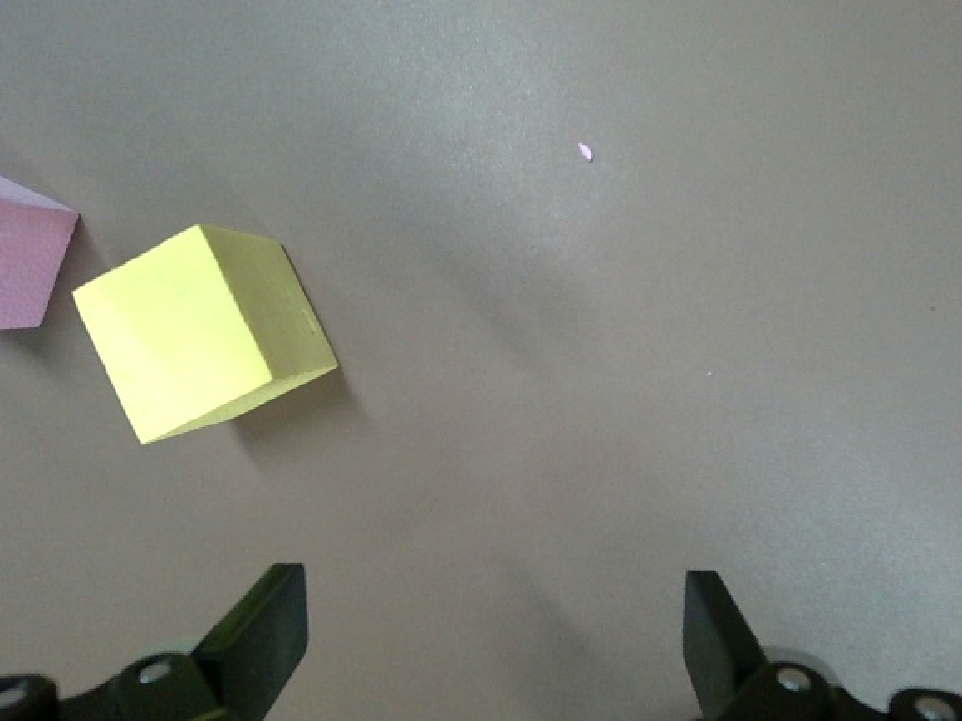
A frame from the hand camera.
**Question:** If the gripper swept sideways toward the bright pink block seen at (35, 223), which of its sides, right or left, would the gripper reach last, as seen from the camera?
**Answer:** Left

**Question:** If this image were mirrored left-to-right, would the bright pink block seen at (35, 223) then be to the left or right of the yellow block seen at (205, 331)?
**Answer:** Right

**Question:** Which edge of the image, right or left, is the gripper closer to than the yellow block seen at (205, 331) is?
**Answer:** Right

